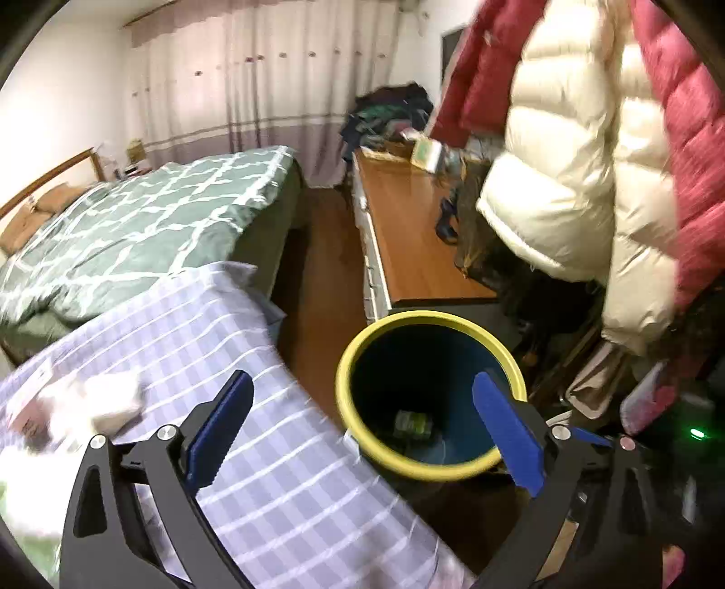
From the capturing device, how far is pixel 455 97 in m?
0.408

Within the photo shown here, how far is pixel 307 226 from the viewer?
2.122m

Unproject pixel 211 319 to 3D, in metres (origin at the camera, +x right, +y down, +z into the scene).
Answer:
(-0.165, 0.023, 0.278)

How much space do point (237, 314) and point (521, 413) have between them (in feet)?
0.964

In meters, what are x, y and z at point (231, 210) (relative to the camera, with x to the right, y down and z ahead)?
(-0.459, -0.318, 0.889)

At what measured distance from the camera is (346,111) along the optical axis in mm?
2209

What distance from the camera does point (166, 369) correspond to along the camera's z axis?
0.778 feet

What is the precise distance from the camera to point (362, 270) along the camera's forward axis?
172.2 centimetres

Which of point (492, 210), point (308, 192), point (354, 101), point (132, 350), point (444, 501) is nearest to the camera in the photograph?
point (132, 350)

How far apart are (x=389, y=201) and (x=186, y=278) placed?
857 millimetres

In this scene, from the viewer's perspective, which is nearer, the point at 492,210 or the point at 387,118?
the point at 492,210

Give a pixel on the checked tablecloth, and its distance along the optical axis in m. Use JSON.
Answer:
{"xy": [281, 490], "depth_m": 0.170}

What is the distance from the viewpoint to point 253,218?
97.1 cm

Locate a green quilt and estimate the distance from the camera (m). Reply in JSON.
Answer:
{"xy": [150, 227], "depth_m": 0.850}

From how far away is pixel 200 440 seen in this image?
65mm

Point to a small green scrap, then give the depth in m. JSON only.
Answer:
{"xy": [413, 424], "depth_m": 0.457}

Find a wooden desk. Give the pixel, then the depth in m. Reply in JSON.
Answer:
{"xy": [408, 236], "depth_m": 0.816}

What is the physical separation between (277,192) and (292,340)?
28.39 inches

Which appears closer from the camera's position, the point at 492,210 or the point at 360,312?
the point at 492,210

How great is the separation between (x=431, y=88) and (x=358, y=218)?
1.266 m

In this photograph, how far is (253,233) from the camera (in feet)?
3.240
